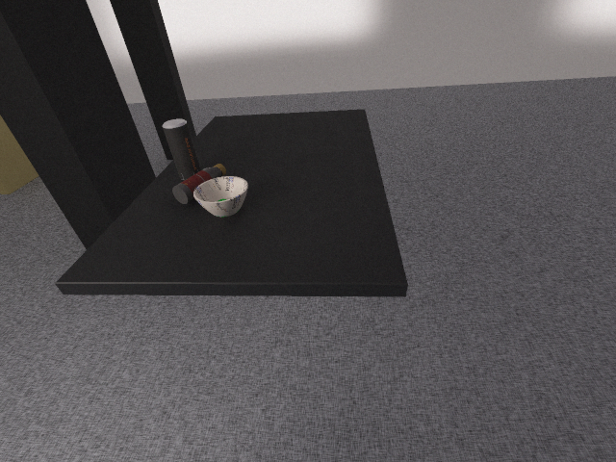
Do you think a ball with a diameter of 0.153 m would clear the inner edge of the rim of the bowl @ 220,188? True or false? False
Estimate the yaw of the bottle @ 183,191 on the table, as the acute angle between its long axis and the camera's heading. 32°
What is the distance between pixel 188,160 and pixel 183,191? 0.118 m
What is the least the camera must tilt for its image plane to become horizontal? 53°
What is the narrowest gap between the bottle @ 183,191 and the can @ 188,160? 0.034 m
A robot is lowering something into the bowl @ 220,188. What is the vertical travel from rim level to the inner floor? 0.039 m
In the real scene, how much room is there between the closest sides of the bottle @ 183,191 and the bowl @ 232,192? 0.033 m
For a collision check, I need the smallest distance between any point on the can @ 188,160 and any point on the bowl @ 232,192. 0.121 m
